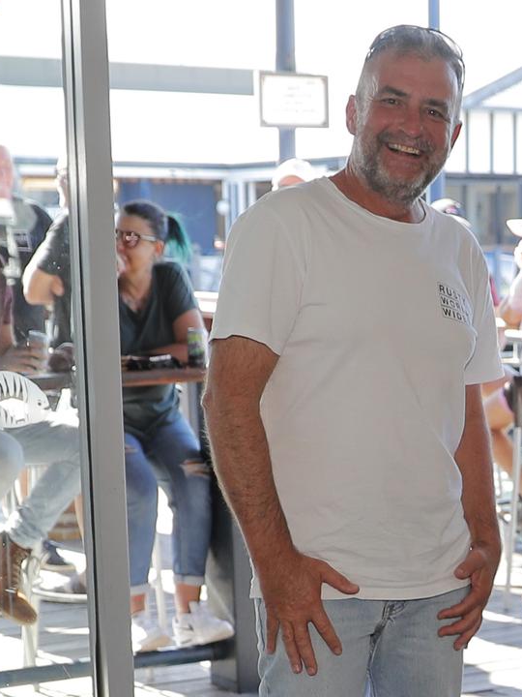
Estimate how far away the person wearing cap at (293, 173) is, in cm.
457.0
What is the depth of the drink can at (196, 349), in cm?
361.3
